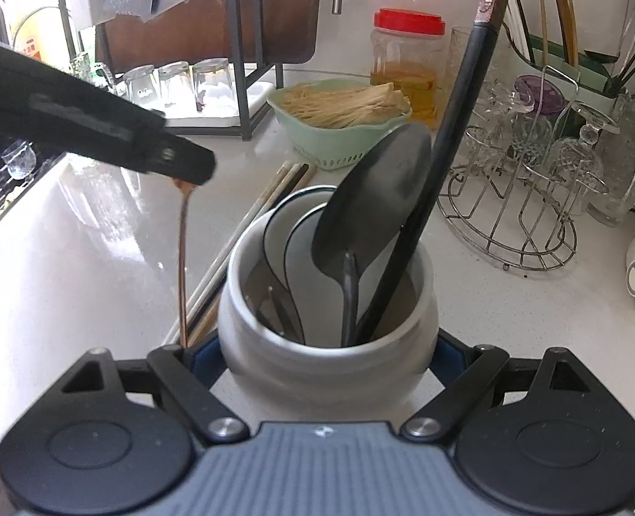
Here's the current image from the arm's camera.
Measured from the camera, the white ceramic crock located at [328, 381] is 92 mm away.
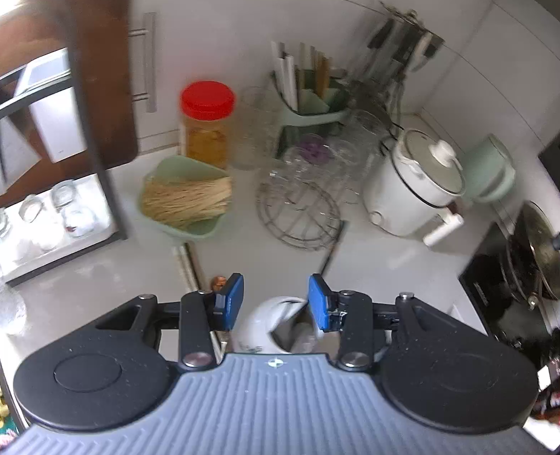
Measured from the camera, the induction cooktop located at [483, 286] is 591 mm away.
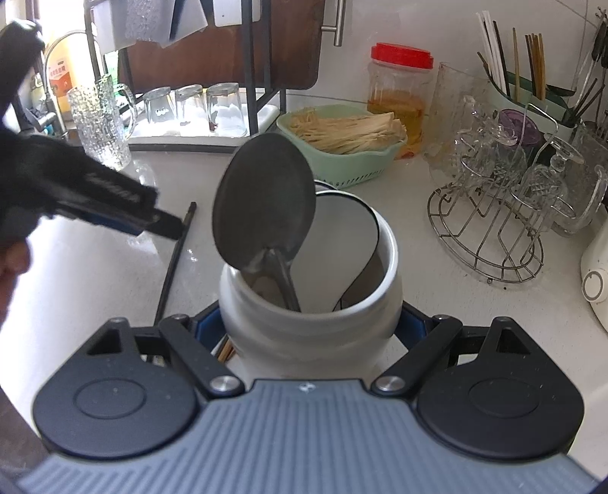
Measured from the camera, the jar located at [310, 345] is 87 mm away.
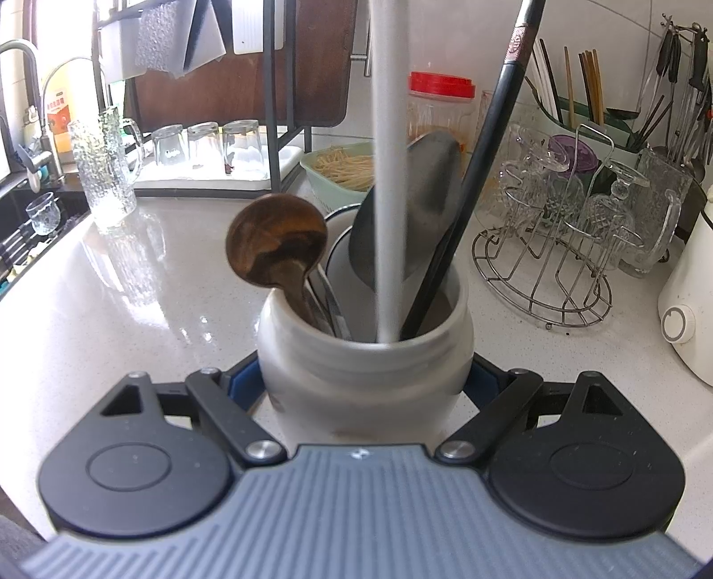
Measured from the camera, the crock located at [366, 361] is 79 mm away.
